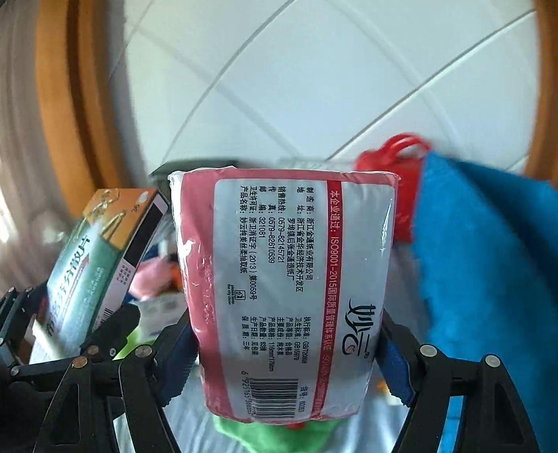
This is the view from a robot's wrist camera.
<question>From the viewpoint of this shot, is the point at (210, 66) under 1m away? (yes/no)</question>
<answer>Yes.</answer>
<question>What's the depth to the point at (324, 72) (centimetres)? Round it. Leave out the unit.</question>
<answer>55</answer>
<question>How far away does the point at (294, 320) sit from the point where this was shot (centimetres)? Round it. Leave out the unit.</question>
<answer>8</answer>
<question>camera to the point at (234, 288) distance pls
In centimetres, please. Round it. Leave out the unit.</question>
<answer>8</answer>
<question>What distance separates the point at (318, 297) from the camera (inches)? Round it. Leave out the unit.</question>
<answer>3</answer>
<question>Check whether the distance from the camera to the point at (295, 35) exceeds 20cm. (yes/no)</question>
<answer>Yes.</answer>
